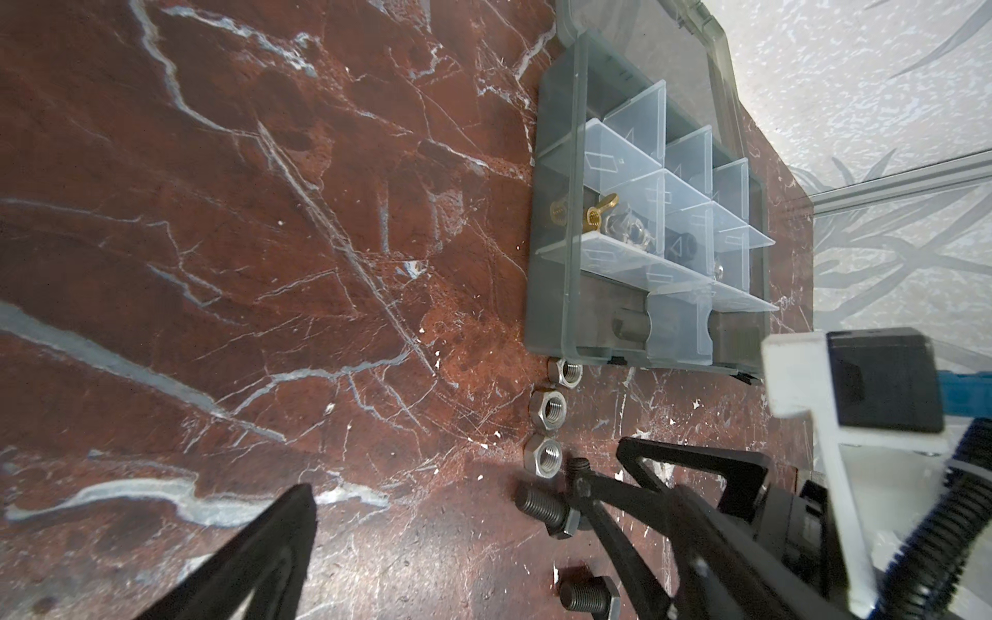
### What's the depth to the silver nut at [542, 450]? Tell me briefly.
Looks like 23.9 cm.

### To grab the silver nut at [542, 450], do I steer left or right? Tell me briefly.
Confirmed: right.

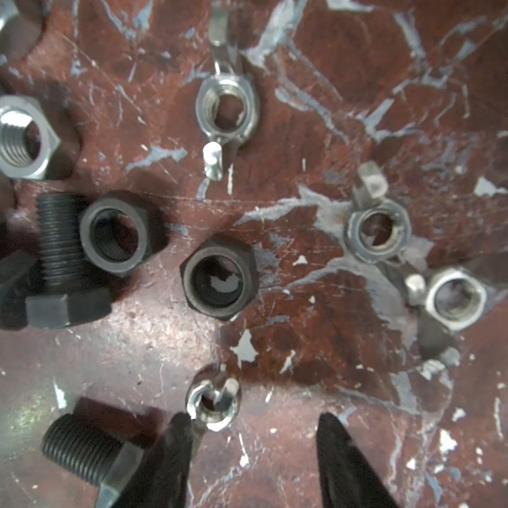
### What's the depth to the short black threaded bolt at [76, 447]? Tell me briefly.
Looks like 11.3 cm.

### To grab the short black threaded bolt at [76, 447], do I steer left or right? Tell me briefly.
Confirmed: left.

